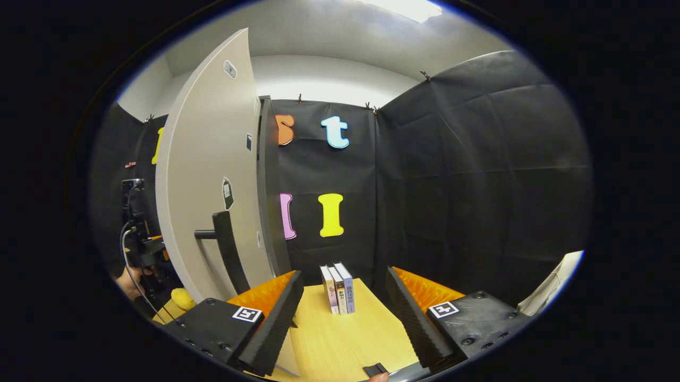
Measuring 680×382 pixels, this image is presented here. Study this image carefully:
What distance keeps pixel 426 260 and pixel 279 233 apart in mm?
697

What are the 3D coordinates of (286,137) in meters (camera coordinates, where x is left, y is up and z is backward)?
(0.331, 0.397, -0.944)

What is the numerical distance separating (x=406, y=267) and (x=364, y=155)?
2.808ft

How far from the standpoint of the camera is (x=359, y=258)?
109.8 centimetres

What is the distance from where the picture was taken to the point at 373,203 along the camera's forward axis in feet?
3.73

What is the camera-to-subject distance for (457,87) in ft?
1.53

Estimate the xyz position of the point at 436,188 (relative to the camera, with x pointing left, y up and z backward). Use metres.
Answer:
(-0.434, 0.036, -0.686)

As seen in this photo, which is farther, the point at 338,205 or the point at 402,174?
the point at 338,205

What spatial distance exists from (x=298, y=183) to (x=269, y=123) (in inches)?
22.50

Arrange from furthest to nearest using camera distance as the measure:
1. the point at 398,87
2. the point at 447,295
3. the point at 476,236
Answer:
the point at 398,87 → the point at 476,236 → the point at 447,295

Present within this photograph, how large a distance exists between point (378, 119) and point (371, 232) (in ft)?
3.05

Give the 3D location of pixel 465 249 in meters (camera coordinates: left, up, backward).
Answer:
(-0.498, -0.249, -0.516)

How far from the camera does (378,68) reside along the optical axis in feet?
4.28

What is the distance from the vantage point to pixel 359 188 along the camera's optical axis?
1.11m

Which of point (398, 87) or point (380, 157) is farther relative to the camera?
point (398, 87)

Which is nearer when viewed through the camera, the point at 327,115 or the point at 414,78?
the point at 327,115

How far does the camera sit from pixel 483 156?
0.44 metres

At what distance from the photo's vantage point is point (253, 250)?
0.943 ft

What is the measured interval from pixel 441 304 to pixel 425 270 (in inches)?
32.93

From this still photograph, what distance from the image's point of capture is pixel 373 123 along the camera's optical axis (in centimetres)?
117.1

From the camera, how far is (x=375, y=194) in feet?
3.77

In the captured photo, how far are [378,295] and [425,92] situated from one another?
1521 mm

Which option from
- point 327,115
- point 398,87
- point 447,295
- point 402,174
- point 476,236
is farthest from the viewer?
point 398,87
